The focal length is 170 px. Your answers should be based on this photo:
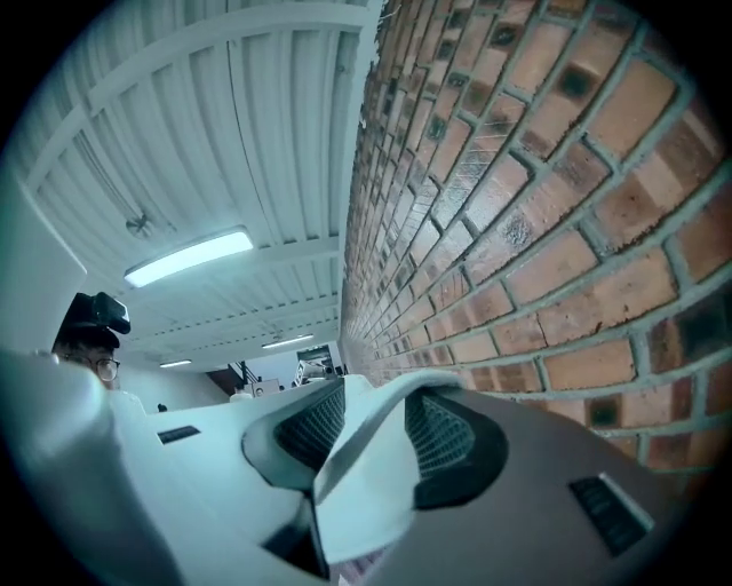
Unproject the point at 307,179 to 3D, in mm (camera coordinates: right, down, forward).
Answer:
(-451, -842, 1084)

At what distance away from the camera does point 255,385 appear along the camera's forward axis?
432.3cm

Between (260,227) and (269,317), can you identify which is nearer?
(260,227)

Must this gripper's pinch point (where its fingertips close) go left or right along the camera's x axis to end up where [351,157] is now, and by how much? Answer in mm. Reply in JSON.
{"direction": "left", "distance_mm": 75}

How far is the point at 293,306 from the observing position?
9.392 feet

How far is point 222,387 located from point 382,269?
7.549 meters

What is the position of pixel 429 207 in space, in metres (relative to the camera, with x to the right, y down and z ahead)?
(0.121, -0.174, 0.315)

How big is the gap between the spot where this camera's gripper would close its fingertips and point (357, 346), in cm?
166.0

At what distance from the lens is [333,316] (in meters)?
4.031

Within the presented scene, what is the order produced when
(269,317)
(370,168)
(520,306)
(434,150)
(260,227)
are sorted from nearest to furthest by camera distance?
(520,306) < (434,150) < (370,168) < (260,227) < (269,317)

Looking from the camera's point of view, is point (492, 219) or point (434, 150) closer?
point (492, 219)

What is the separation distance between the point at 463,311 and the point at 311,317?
367.0 cm

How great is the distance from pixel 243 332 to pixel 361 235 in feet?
11.881

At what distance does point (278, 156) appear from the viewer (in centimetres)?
85.9

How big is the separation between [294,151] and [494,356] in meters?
1.381

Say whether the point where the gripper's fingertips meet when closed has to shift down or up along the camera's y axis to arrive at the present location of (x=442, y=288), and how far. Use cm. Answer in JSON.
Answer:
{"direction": "up", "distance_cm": 6.4}

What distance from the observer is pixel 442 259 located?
0.319 m

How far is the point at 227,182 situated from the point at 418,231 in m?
1.335

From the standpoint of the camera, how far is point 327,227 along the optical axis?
159.0 centimetres

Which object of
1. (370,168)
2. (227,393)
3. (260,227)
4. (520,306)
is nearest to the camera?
(520,306)

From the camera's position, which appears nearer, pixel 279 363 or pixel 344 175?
pixel 344 175

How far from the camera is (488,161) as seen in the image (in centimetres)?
17.0

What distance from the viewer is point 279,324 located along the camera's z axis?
10.931 ft

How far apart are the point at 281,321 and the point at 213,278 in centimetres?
197.7

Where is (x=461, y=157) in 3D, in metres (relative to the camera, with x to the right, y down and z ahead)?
(0.143, -0.213, 0.207)

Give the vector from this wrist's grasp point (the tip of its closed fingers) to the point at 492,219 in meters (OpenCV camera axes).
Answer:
(0.175, -0.156, 0.089)

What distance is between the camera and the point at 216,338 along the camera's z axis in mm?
2885
